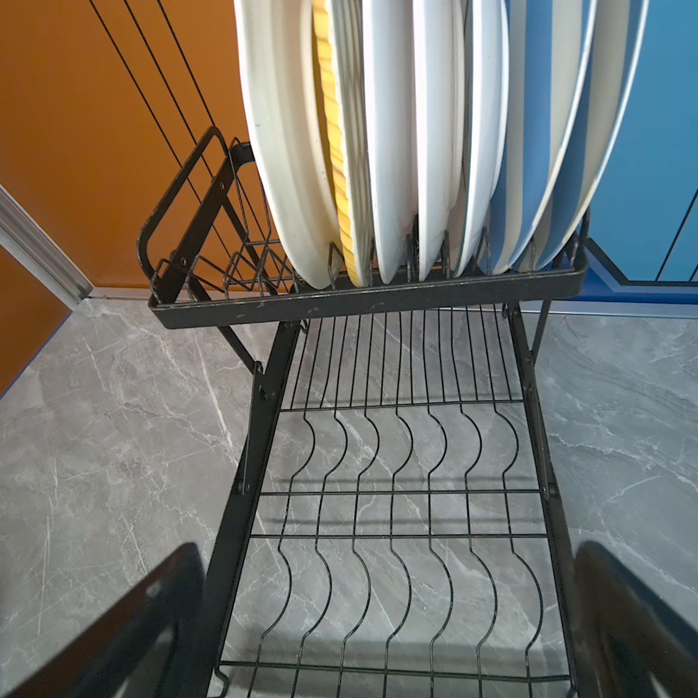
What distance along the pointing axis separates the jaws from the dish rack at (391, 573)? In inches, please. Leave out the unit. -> 6.8
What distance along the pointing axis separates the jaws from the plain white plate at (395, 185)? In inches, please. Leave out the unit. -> 5.5
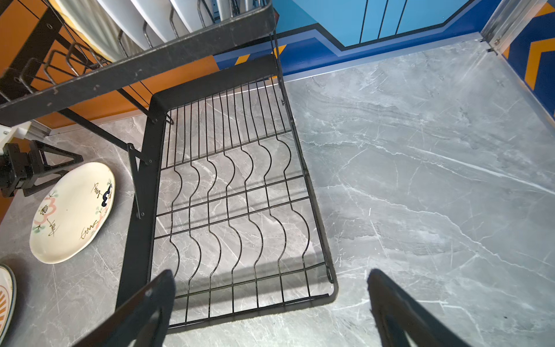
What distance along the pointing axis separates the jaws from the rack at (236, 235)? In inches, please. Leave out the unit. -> 7.4
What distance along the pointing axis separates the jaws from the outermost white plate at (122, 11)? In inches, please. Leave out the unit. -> 4.1
